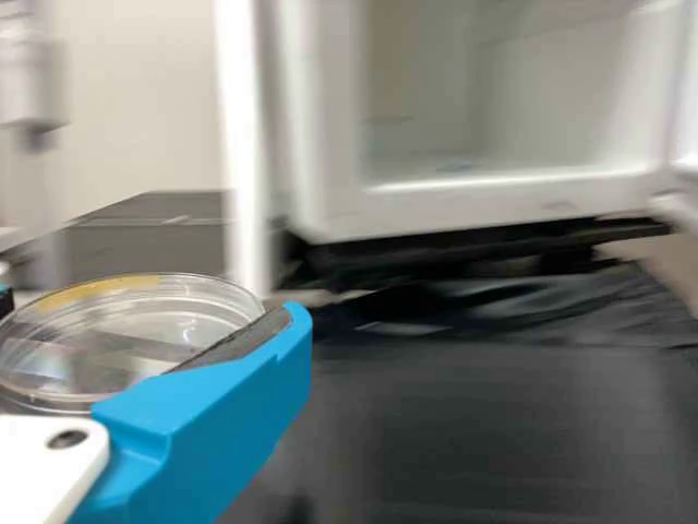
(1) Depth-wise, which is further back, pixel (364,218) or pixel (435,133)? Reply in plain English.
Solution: Ranking pixel (364,218) and pixel (435,133) by depth, the farther comes out as pixel (435,133).
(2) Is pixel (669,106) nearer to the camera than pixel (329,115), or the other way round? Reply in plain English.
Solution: Of pixel (329,115) and pixel (669,106), the lower depth value goes to pixel (329,115).
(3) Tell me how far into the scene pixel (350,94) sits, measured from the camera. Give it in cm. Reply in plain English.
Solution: Judging by eye, pixel (350,94) is 29.4 cm from the camera.
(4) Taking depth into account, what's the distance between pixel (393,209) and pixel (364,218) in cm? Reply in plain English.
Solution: The distance from pixel (393,209) to pixel (364,218) is 2.1 cm.
